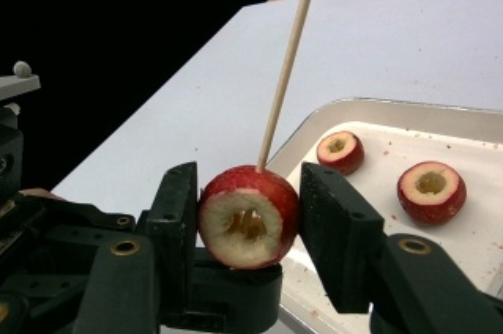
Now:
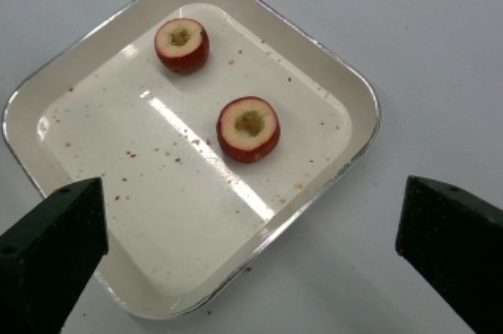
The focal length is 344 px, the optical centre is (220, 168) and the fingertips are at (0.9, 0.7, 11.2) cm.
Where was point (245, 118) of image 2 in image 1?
[423, 182]
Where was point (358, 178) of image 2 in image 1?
out of view
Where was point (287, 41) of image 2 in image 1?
[430, 120]
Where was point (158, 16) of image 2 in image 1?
[313, 140]
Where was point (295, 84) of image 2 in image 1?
[456, 148]
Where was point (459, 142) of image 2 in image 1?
out of view
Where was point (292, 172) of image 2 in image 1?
[498, 218]
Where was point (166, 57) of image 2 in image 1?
[331, 162]
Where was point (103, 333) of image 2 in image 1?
out of view
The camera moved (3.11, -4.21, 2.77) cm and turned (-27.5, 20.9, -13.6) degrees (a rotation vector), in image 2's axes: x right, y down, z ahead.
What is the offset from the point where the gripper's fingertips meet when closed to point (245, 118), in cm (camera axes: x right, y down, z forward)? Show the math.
Same point in image 1: (423, 182)
Lens distortion: small
With the camera's turn undone = (423, 182) rotated by (27.5, -20.9, 13.6) degrees = (297, 48)
Shift in y = 48 - 118 = -70 px
Pixels from centre = 48 - 168 = -120 px
Depth = (focal length × move down - pixels from centre × move ahead) / shift = (344 × (-4.21) - (-120) × 2.77) / (-70) = (-1448.24 - (-332.4)) / (-70) = -1115.84 / (-70) = 15.9 cm
Right of the camera = (x - centre x) × depth / focal length = (245 - 220) × 15.9 / 344 = 1.2 cm
Down from the camera = (y - centre y) × depth / focal length = (118 - 168) × 15.9 / 344 = -2.3 cm
From the fingertips = (right, down, depth) - fingertips = (1.2, -2.3, 15.9) - (0.9, 0.7, 11.2) = (0.3, -3.0, 4.7) cm
Would the fingertips close on that exact spot? no
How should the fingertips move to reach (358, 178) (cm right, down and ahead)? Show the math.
Same point in image 1: out of view, so can't triangulate
Estimated depth ≈ 16.5 cm
Right of the camera = (x - centre x) × depth / focal length = (358 - 220) × 16.5 / 344 = 6.6 cm
Down from the camera = (y - centre y) × depth / focal length = (178 - 168) × 16.5 / 344 = 0.5 cm
From the fingertips = (right, down, depth) - fingertips = (6.6, 0.5, 16.5) - (0.9, 0.7, 11.2) = (5.7, -0.2, 5.3) cm
Would the fingertips close on that exact spot? no
